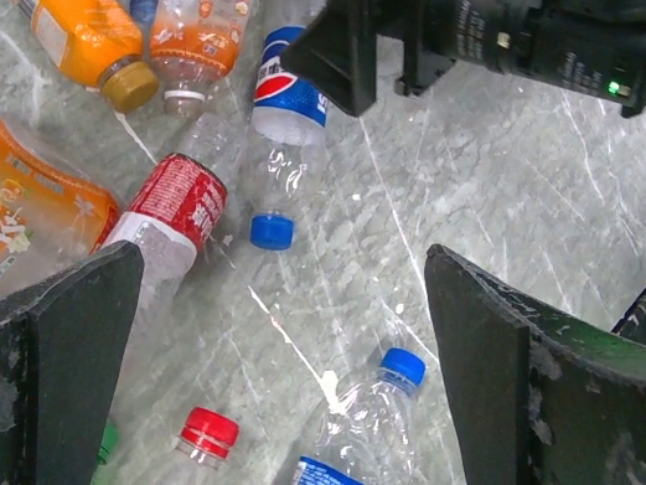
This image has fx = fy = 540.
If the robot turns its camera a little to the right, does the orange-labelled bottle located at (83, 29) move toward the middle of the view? no
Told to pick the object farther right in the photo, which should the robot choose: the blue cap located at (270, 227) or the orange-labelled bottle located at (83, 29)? the blue cap
